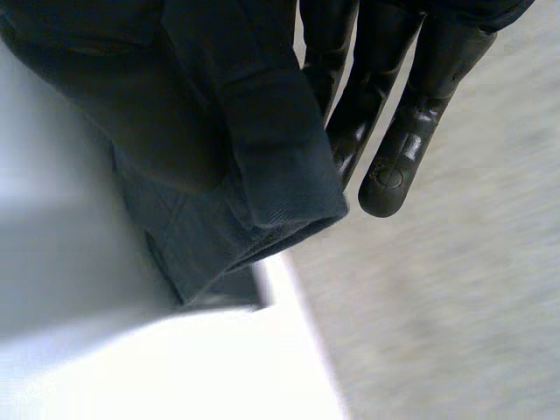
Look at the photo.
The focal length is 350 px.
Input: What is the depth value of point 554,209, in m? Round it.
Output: 0.45m.
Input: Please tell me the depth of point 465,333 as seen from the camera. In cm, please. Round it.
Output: 48cm.
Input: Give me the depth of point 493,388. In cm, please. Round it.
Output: 47cm.
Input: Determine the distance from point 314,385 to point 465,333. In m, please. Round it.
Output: 0.23m.
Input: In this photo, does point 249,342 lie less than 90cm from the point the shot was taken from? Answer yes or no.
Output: Yes.
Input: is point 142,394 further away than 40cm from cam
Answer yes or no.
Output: No.
